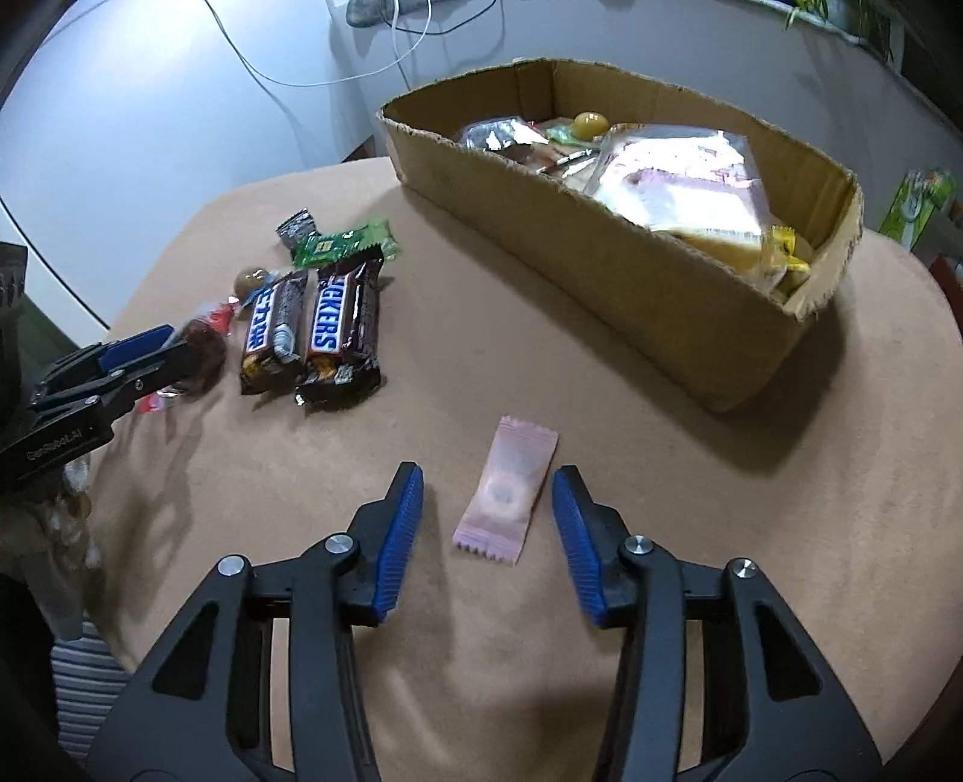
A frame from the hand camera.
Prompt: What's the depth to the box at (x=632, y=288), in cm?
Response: Its depth is about 11.5cm.

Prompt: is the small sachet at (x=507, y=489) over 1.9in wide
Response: Nope

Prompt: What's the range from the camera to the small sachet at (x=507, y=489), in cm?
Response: The small sachet at (x=507, y=489) sits about 12.1cm away.

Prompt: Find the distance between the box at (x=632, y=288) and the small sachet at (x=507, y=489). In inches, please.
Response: My estimate is 3.1in.

